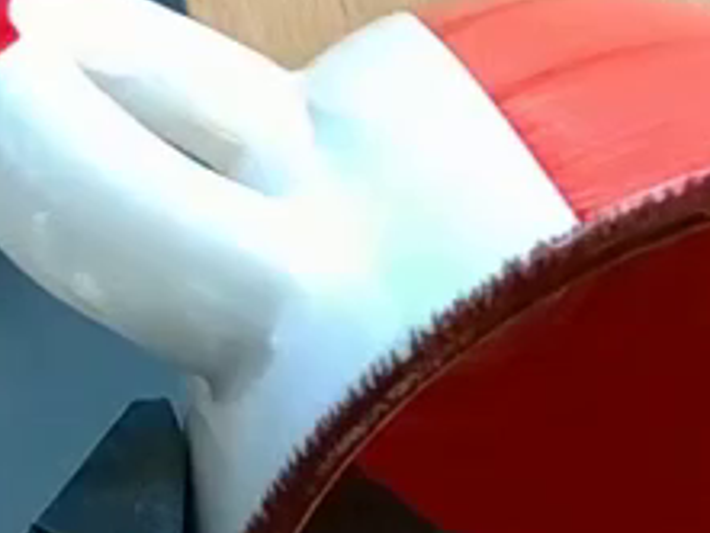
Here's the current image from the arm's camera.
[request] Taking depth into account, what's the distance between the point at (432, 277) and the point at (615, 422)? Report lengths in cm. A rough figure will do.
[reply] 6 centimeters
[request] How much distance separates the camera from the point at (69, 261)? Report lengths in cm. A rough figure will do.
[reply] 8 centimeters
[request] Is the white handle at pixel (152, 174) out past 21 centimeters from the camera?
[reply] no
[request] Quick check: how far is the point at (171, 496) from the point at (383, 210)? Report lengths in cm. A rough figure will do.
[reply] 3 centimeters
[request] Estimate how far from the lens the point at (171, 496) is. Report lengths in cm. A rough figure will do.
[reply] 8 centimeters
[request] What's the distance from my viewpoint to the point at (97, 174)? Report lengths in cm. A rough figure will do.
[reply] 8 centimeters
